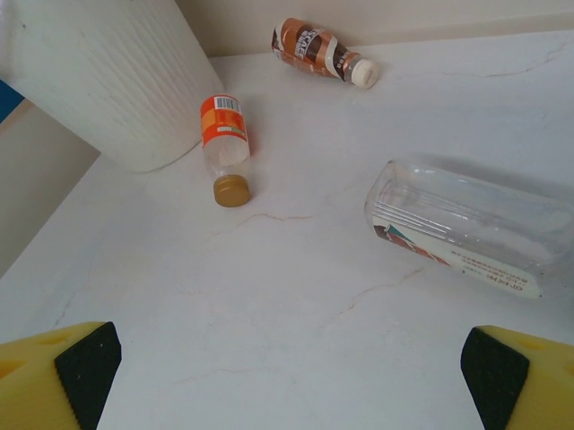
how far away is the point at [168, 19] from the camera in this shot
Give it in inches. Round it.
17 in.
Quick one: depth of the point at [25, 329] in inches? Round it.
It's roughly 18 in from the lens.
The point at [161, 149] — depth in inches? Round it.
It's roughly 20 in from the lens.
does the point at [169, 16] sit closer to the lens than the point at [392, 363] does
No
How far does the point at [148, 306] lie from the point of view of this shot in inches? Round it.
It's roughly 16 in from the lens.
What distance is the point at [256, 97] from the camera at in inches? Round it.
That's 21 in.
